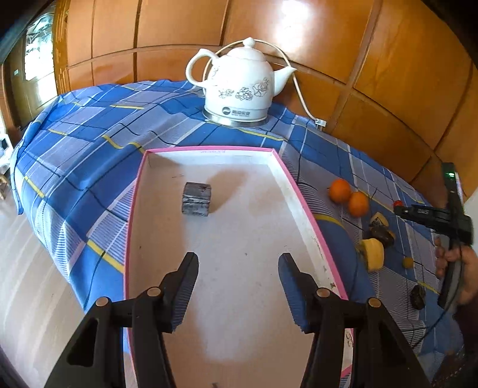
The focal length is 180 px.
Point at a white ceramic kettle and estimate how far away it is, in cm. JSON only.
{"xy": [239, 86], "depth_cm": 29.3}
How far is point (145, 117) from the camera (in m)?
0.316
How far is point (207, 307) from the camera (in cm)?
14.4
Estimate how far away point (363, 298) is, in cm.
14.8
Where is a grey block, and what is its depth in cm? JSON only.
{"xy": [196, 198], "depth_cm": 17.8}
